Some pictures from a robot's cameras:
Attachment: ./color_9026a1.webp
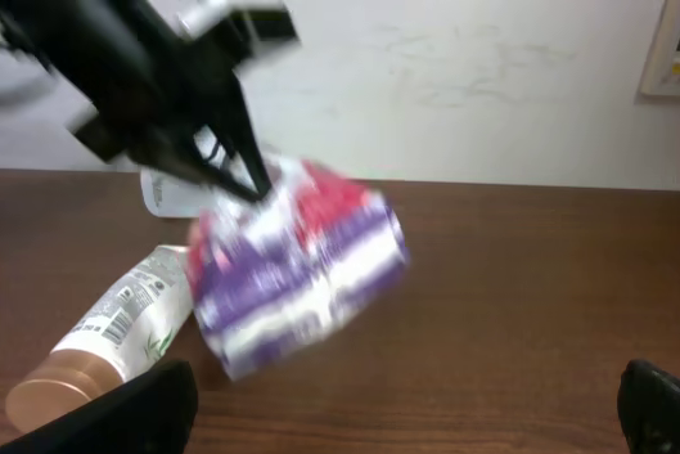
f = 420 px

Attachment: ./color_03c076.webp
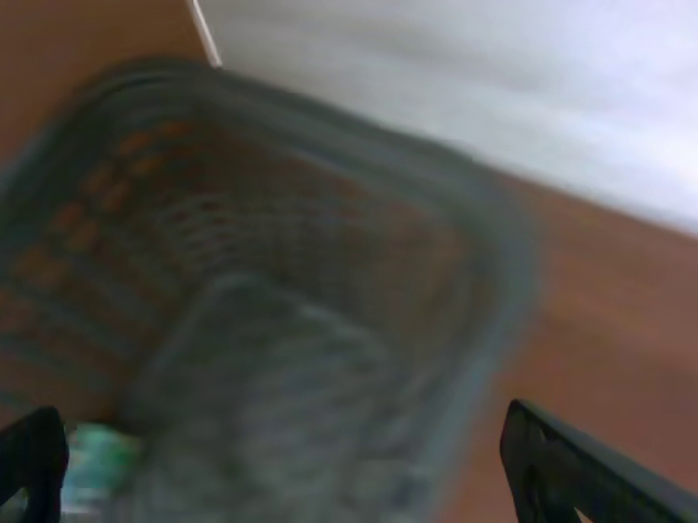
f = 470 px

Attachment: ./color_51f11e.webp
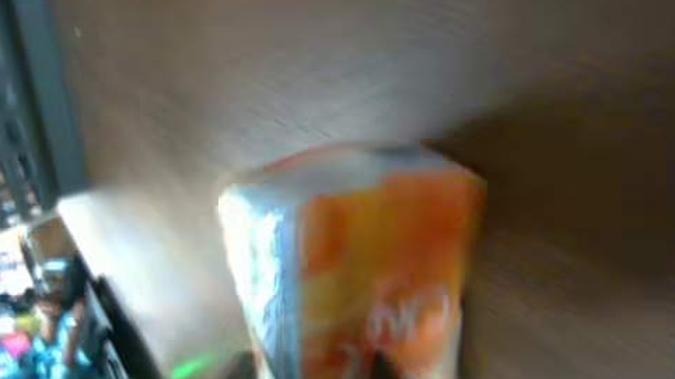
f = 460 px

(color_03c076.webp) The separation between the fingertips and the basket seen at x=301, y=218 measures 11.2 inches.
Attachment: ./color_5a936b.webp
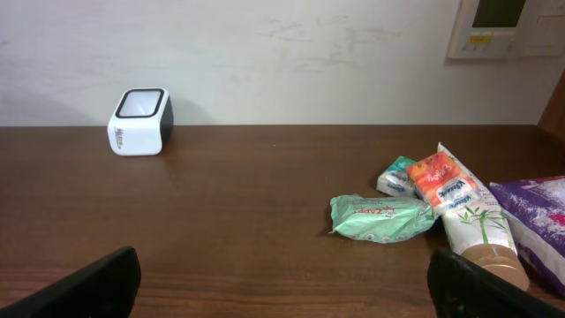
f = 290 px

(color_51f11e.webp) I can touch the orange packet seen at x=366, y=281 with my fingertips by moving 0.5 inches right, 0.9 inches up and 0.0 inches back.
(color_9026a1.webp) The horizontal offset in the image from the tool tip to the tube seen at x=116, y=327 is 7.3 inches left.
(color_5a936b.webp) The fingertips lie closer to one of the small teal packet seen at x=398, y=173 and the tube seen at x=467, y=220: the tube.
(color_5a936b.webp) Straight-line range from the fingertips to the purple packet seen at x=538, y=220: 12.7 inches.
